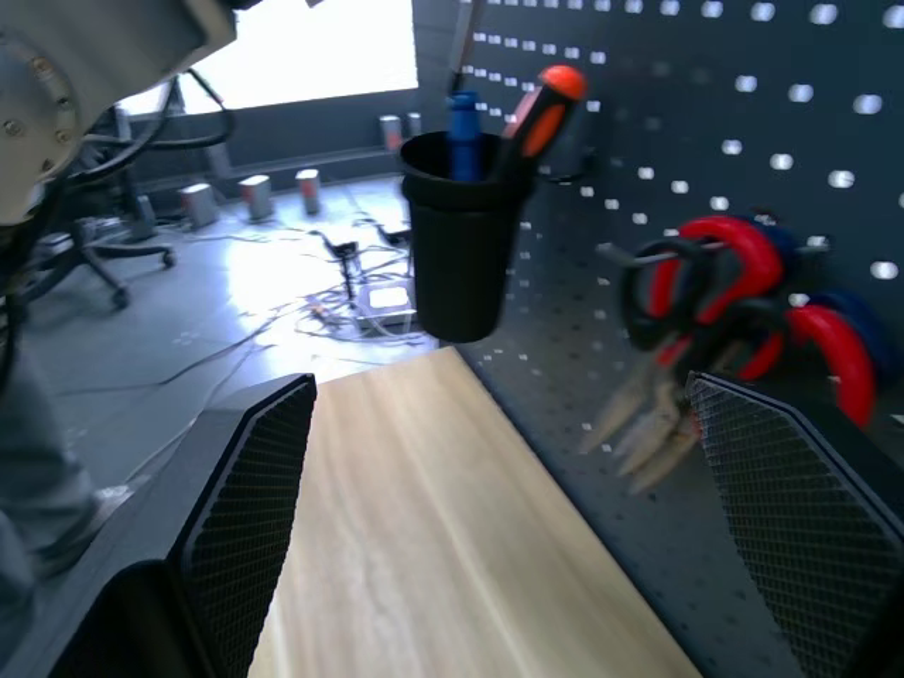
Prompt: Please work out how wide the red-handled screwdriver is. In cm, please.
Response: 2.3 cm

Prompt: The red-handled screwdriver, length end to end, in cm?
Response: 6.4 cm

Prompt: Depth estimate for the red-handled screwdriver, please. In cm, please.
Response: 27.8 cm

